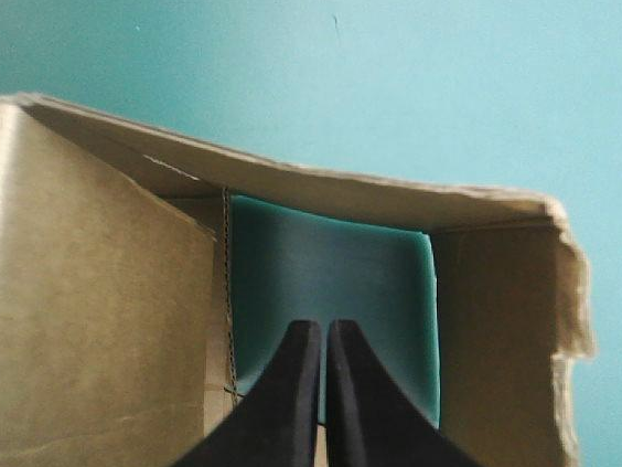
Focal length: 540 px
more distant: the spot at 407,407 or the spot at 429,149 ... The spot at 429,149
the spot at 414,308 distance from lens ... 27.8 centimeters
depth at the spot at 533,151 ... 27.9 centimeters
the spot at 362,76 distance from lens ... 28.4 centimeters
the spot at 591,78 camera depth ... 27.6 centimeters
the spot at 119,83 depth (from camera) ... 29.2 centimeters
